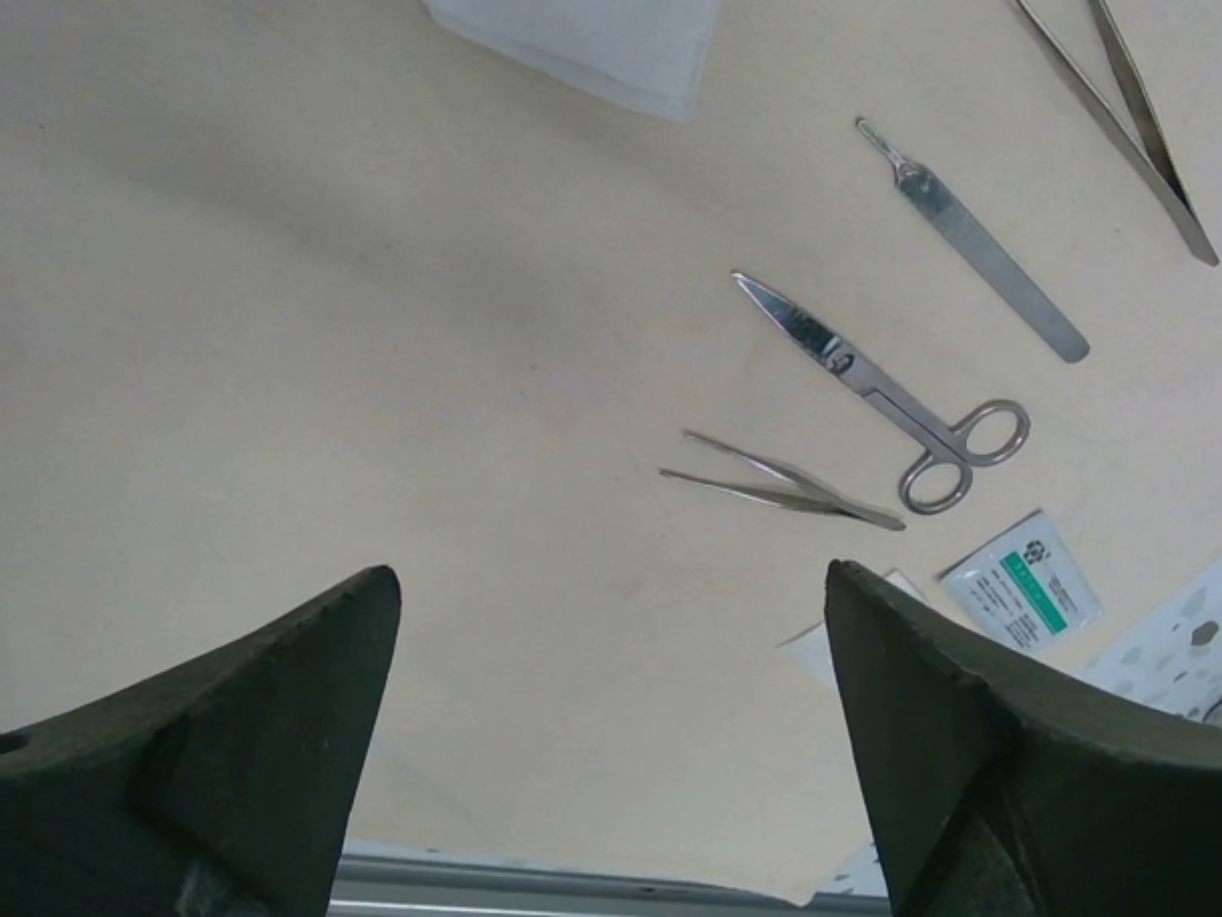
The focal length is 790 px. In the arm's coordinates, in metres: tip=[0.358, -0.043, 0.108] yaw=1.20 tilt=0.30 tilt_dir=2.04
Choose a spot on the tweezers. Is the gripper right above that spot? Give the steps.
Tweezers: at (1150, 157)
Spot straight below the gripper: (557, 345)
Gap right in the picture ≈ 0.175 m
Gap up in the picture ≈ 0.044 m
Picture right, in the arm's axes = (cos(yaw), sin(yaw)) = (cos(1.20), sin(1.20)) = (0.362, 0.932)
Picture up, in the arm's axes = (-sin(yaw), cos(yaw)) = (-0.932, 0.362)
Move = gap right * picture right + gap up * picture up = 0.175 * (0.362, 0.932) + 0.044 * (-0.932, 0.362) = (0.022, 0.179) m
Target = tip + move = (0.358, -0.043) + (0.022, 0.179) = (0.380, 0.136) m
Distance to move = sqrt(0.022^2 + 0.179^2) = 0.180 m
Lined up (within 0.02 m)? 0.180 >= 0.02, so no
